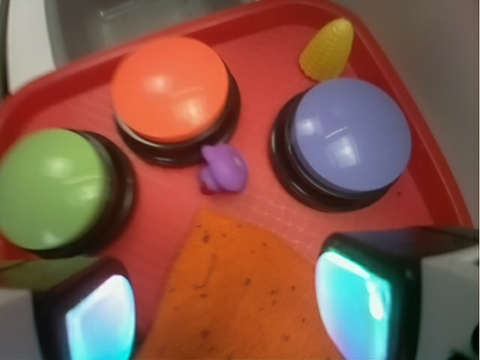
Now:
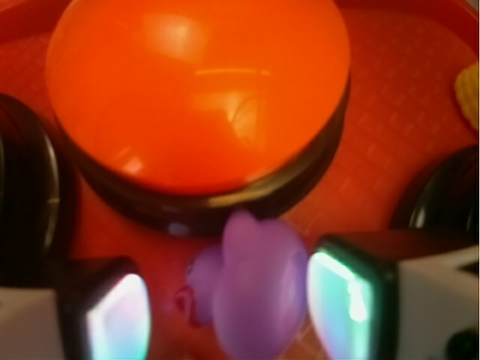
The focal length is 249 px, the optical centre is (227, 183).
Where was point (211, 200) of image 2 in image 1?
[192, 140]
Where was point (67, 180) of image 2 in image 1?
[129, 157]
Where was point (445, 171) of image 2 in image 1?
[289, 106]
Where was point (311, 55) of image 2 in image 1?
[212, 79]
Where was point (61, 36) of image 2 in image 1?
[118, 96]
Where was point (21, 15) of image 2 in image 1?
[64, 86]
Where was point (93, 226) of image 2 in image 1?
[146, 174]
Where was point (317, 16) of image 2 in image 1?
[212, 63]
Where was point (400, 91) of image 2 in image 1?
[269, 74]
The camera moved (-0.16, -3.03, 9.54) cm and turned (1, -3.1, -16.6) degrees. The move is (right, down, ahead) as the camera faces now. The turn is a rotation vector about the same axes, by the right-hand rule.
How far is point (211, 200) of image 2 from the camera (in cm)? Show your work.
In image 1: (192, 140)
Lens distortion: small
Without the rotation = (192, 140) rotated by (-1, 3.1, 16.6) degrees = (219, 138)
Disparity in y = 138 - 200 = -62 px
Pixels from centre = 138 - 183 = -45 px
Depth = (focal length × move down - pixels from centre × move ahead) / disparity = (249 × (-3.03) - (-45) × 9.54) / (-62) = (-754.47 - (-429.3)) / (-62) = -325.17 / (-62) = 5.2 cm
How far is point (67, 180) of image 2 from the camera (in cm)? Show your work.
In image 1: (129, 157)
Lens distortion: too large to triangulate
Depth ≈ 7.2 cm
